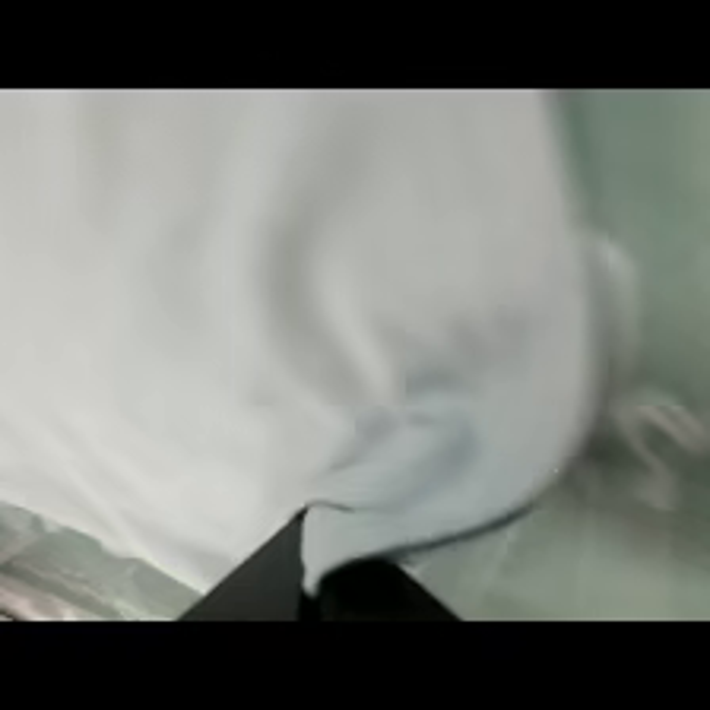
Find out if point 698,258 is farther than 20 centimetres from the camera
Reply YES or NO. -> NO
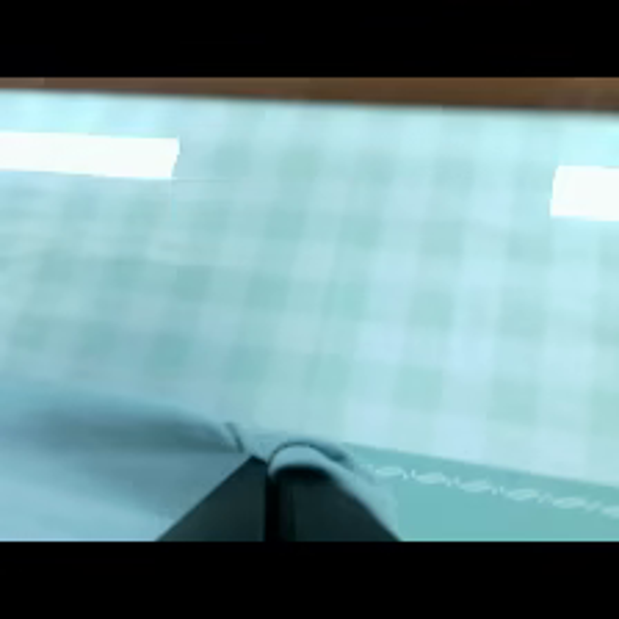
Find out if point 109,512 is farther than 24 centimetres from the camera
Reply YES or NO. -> YES
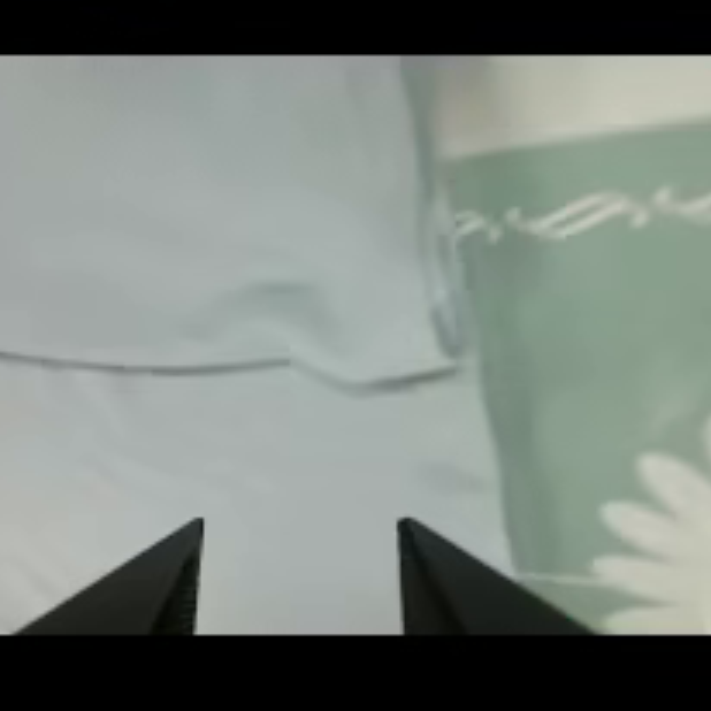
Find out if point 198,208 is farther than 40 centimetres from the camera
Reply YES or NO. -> NO
